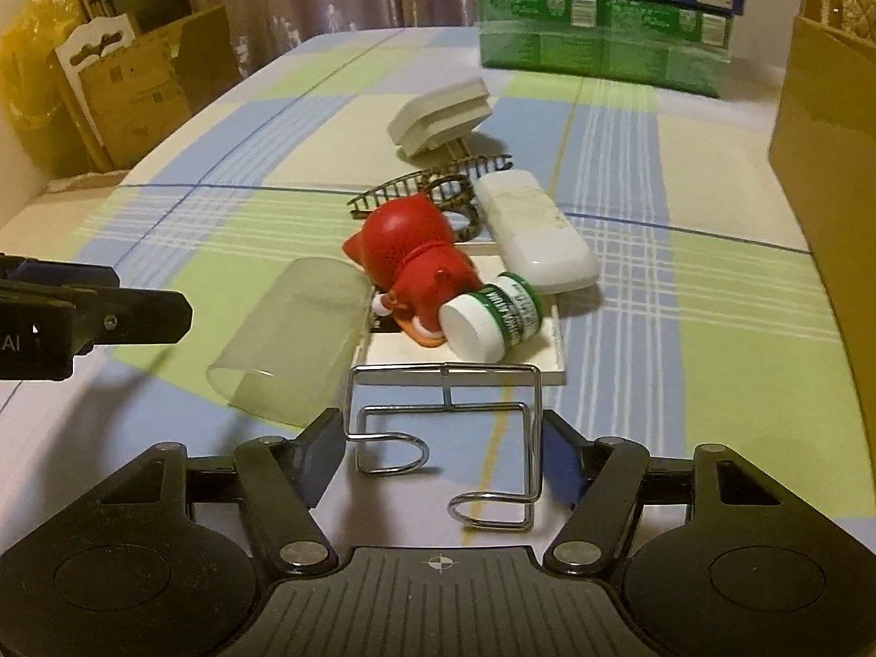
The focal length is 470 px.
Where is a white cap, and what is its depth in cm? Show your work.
Location: (473, 336)
Edge pixels: (455, 297), (487, 362)
Apparent span = √((487 − 455)² + (362 − 297)²) = 72 px
Actual span ≈ 2.8 cm
Depth = focal length × actual span ÷ apparent span = 470 × 2.8 ÷ 72 = 18.3 cm
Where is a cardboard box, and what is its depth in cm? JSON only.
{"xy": [141, 91], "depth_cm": 91.6}
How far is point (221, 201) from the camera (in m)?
0.328
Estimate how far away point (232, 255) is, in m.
0.276
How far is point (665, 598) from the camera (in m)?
0.045
